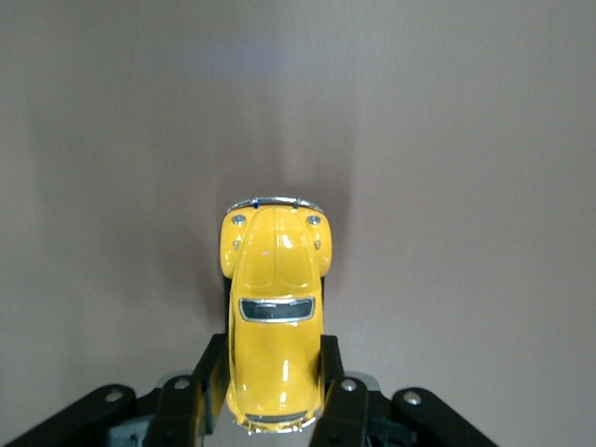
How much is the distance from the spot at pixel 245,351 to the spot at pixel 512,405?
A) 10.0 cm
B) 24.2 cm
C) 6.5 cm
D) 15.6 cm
D

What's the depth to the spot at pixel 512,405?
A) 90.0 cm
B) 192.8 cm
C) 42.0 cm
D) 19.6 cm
D

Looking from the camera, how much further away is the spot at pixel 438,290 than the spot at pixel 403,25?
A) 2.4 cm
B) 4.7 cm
A

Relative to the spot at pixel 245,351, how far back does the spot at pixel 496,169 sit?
2.8 cm

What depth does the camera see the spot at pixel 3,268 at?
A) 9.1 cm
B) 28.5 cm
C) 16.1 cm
C

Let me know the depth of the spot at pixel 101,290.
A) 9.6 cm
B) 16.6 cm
B

